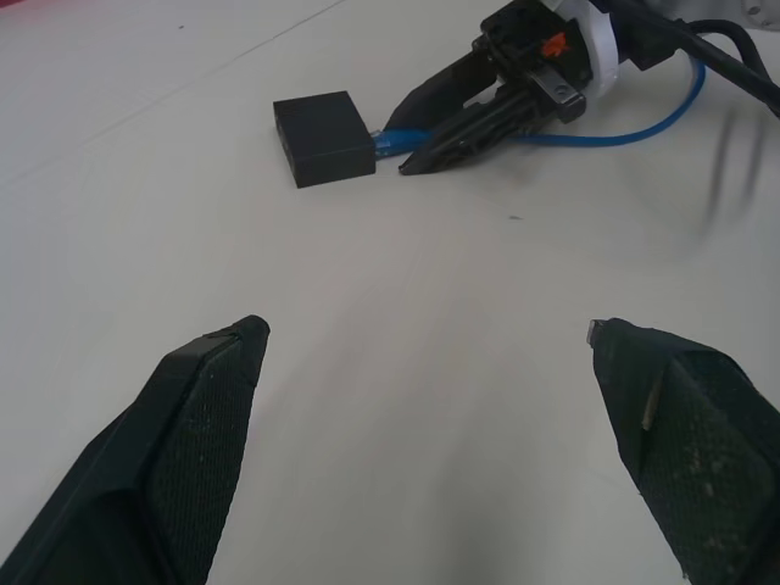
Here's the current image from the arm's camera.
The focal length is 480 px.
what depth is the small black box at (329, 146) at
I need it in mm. 246
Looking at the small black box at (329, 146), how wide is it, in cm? 4.5
